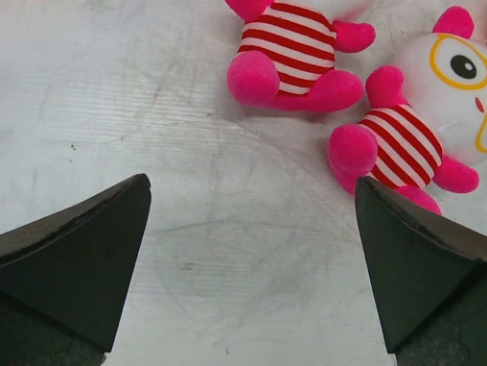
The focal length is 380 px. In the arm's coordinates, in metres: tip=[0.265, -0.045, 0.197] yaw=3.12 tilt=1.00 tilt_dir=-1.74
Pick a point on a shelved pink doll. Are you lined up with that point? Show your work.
Shelved pink doll: at (442, 115)
Going straight down, the gripper lands at: (214, 179)
Gap right in the image ≈ 0.173 m
Gap up in the image ≈ 0.054 m
Image right, in the arm's axes = (cos(yaw), sin(yaw)) = (cos(3.12), sin(3.12)) = (-1.000, 0.022)
Image up, in the arm's axes = (-sin(yaw), cos(yaw)) = (-0.022, -1.000)
Move = gap right × image right + gap up × image up = 0.173 × (-1.000, 0.022) + 0.054 × (-0.022, -1.000) = (-0.174, -0.050) m
Goal = tip + move = (0.265, -0.045) + (-0.174, -0.050) = (0.091, -0.095) m
Length of the move = √((-0.174)² + (-0.050)²) = 0.181 m
Lined up (within 0.02 m)? 0.181 ≥ 0.02, so no
